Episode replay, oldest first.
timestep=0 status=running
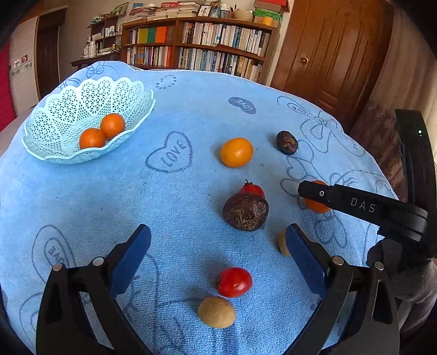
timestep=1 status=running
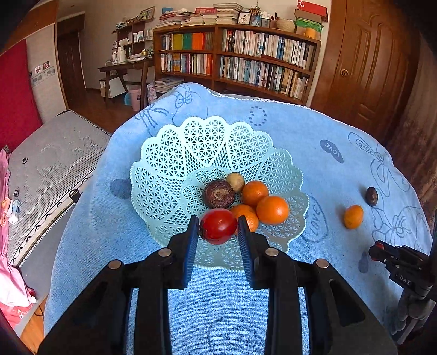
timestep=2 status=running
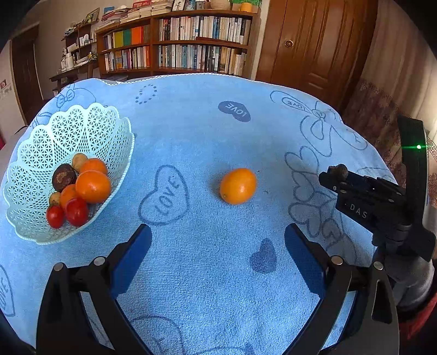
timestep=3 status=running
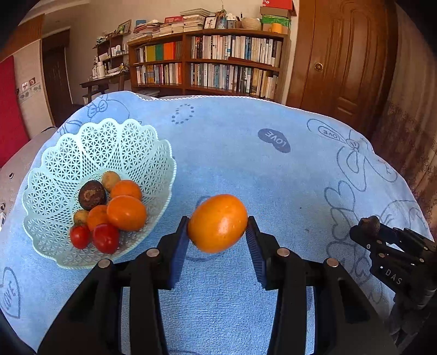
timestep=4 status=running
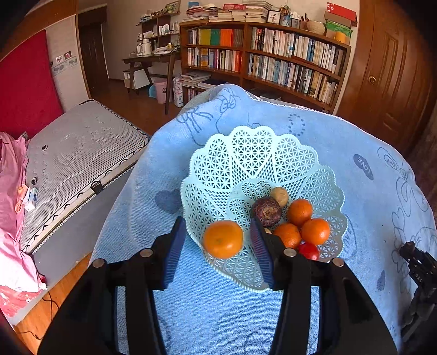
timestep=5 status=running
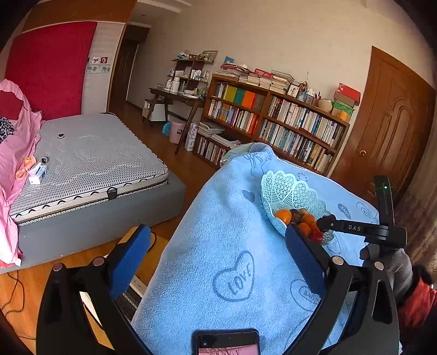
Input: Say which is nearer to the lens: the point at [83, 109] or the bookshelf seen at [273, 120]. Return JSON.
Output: {"value": "bookshelf seen at [273, 120]"}
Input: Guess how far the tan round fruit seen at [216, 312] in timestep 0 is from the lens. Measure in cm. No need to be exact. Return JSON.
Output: {"value_cm": 9}
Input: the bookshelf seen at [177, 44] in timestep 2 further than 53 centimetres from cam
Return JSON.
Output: {"value": true}
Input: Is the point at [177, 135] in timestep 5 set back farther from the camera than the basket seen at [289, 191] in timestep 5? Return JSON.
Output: {"value": true}
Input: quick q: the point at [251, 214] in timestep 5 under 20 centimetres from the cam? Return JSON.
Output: {"value": false}
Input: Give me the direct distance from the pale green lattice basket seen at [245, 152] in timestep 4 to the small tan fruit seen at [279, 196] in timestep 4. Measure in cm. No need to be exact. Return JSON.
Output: {"value_cm": 8}
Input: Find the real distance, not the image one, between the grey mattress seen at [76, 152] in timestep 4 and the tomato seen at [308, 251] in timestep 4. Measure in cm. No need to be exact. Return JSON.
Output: {"value_cm": 128}
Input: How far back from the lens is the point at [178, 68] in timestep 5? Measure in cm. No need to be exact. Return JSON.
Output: {"value_cm": 239}
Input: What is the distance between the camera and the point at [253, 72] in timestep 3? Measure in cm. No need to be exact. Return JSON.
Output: {"value_cm": 106}
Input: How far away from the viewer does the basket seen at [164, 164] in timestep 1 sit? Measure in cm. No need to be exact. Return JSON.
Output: {"value_cm": 22}
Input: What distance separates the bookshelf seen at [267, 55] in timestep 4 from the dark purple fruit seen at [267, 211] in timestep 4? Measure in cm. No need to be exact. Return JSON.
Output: {"value_cm": 138}
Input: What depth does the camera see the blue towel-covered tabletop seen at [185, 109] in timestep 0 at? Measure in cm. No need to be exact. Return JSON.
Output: {"value_cm": 30}
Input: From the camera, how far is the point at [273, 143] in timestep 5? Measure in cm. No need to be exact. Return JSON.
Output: {"value_cm": 161}
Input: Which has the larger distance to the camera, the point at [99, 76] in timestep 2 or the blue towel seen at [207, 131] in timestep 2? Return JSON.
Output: {"value": "point at [99, 76] in timestep 2"}
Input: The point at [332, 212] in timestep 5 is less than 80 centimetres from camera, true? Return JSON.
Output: {"value": true}
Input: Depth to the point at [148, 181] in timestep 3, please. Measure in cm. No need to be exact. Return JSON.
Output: {"value_cm": 21}
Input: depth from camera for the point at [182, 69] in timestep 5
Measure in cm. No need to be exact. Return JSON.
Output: {"value_cm": 243}
